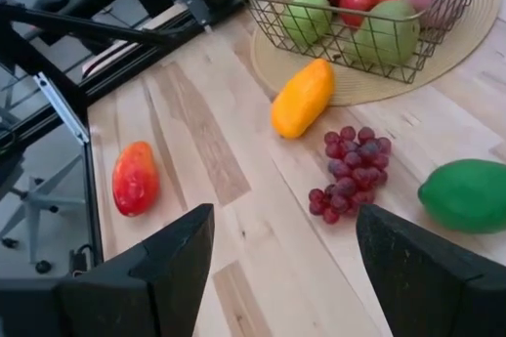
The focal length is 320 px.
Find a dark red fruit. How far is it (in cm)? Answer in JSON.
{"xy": [348, 132], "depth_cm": 37.0}
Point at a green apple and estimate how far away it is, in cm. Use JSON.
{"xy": [316, 23], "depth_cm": 48.2}
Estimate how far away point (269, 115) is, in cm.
48.1
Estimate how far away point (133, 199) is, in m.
0.435
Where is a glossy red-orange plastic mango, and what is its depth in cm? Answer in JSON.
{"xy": [135, 174], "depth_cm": 44.6}
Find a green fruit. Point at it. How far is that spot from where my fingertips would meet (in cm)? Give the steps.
Where the fingertips would meet: pixel (289, 218), depth: about 10.9 cm
Green fruit: pixel (479, 194), depth: about 26.3 cm
Forward = object depth - fingertip depth = 26.3 - 10.9 = 15.4 cm
Right of the fingertips: about 17.3 cm
Down from the fingertips: about 0.7 cm
Distance = sqrt(forward^2 + right^2 + down^2) = sqrt(15.4^2 + 17.3^2 + 0.7^2) = 23.2 cm
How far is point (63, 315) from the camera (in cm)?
3.9
